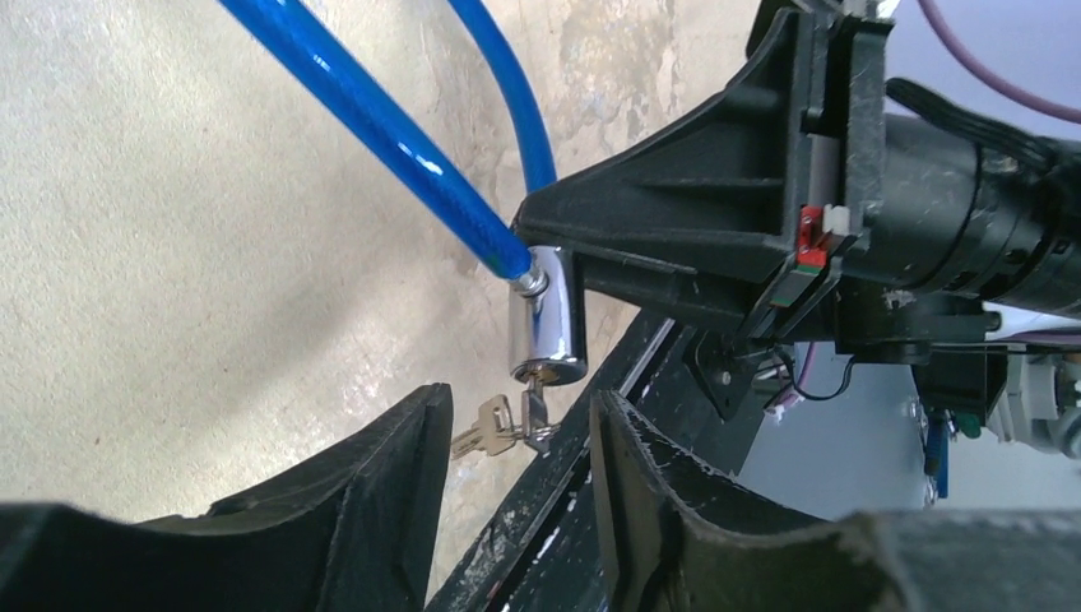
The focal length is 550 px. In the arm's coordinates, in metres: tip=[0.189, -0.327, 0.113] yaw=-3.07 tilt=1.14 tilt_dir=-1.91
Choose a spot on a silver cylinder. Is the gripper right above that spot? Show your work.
Silver cylinder: pixel (546, 313)
Going straight down, the gripper lands at: (361, 395)
Offset right in the image ≈ 0.014 m
Offset up in the image ≈ 0.026 m
Image right, in the arm's axes = (cos(yaw), sin(yaw)) = (cos(-3.07), sin(-3.07)) = (-0.997, -0.072)
Image up, in the arm's axes = (-sin(yaw), cos(yaw)) = (0.072, -0.997)
Move = offset right × image right + offset up × image up = 0.014 × (-0.997, -0.072) + 0.026 × (0.072, -0.997) = (-0.012, -0.027) m
Goal = tip + move = (0.189, -0.327) + (-0.012, -0.027) = (0.177, -0.354) m
Length of the move = √((-0.012)² + (-0.027)²) = 0.030 m
Lined up (within 0.02 m)? 0.030 ≥ 0.02, so no
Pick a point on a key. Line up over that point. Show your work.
Key: pixel (493, 434)
Going straight down, the gripper lands at: (361, 395)
Offset right in the image ≈ 0.012 m
Offset up in the image ≈ -0.011 m
Image right, in the arm's axes = (cos(yaw), sin(yaw)) = (cos(-3.07), sin(-3.07)) = (-0.997, -0.072)
Image up, in the arm's axes = (-sin(yaw), cos(yaw)) = (0.072, -0.997)
Move = offset right × image right + offset up × image up = 0.012 × (-0.997, -0.072) + (-0.011) × (0.072, -0.997) = (-0.013, 0.010) m
Goal = tip + move = (0.189, -0.327) + (-0.013, 0.010) = (0.176, -0.317) m
Length of the move = √((-0.013)² + 0.010²) = 0.016 m
Lined up already (within 0.02 m)? 0.016 < 0.02, so yes
